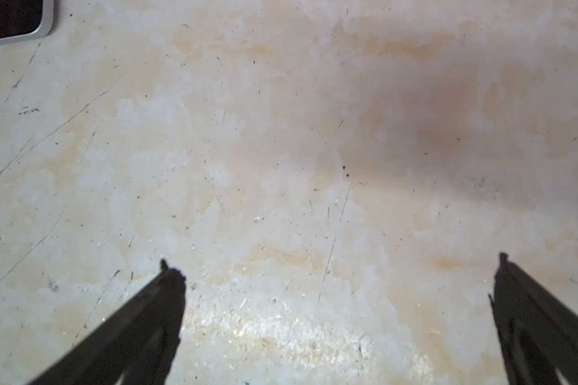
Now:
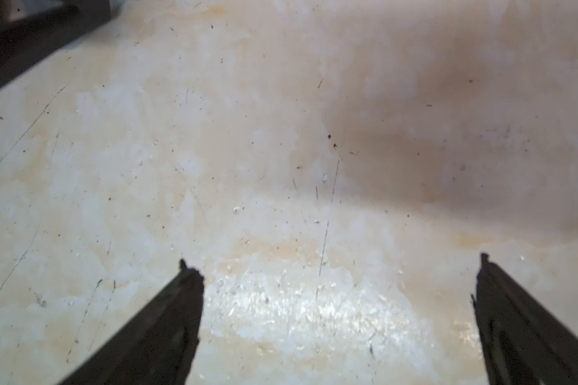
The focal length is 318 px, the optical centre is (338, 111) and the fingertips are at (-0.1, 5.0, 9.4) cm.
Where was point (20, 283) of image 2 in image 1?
[33, 267]
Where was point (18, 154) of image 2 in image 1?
[49, 145]
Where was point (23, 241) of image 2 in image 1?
[43, 227]
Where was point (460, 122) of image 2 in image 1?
[448, 170]
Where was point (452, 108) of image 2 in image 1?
[443, 158]
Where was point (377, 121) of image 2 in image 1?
[384, 160]
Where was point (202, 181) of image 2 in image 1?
[229, 191]
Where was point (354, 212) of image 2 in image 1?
[357, 232]
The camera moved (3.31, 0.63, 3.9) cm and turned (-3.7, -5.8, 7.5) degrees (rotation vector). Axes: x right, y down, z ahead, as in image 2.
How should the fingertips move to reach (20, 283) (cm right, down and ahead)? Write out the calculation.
Same point in image 1: (33, 267)
Lens distortion: small
With the camera's turn undone = (33, 267) rotated by (3.7, 5.8, -7.5) degrees = (116, 263)
Disparity in x = 116 − 20 = 96 px
Pixels from centre = 116 − 338 = -222 px
Depth = (focal length × move right − pixels from centre × move ahead) / disparity = (318 × 3.31 − (-222) × 3.9) / 96 = (1052.58 − (-865.8)) / 96 = 1918.38 / 96 = 20.0 cm
Right of the camera ≈ -20.2 cm
Down from the camera ≈ 10.2 cm
Offset = (right, down, depth) − fingertips = (-20.2, 10.2, 20.0) − (-0.1, 5.0, 9.4) = (-20.1, 5.2, 10.6) cm
Is that point where the fingertips would close? no
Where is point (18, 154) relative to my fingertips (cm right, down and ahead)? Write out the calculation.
Same point in image 1: (49, 145)
Lens distortion: small
With the camera's turn undone = (49, 145) rotated by (3.7, 5.8, -7.5) degrees = (110, 155)
Disparity in x = 110 − 18 = 92 px
Pixels from centre = 110 − 338 = -228 px
Depth = (focal length × move right − pixels from centre × move ahead) / disparity = (318 × 3.31 − (-228) × 3.9) / 92 = (1052.58 − (-889.2)) / 92 = 1941.78 / 92 = 21.1 cm
Right of the camera ≈ -21.4 cm
Down from the camera ≈ 2.6 cm
Offset = (right, down, depth) − fingertips = (-21.4, 2.6, 21.1) − (-0.1, 5.0, 9.4) = (-21.3, -2.4, 11.7) cm
Is that point where the fingertips would close? no
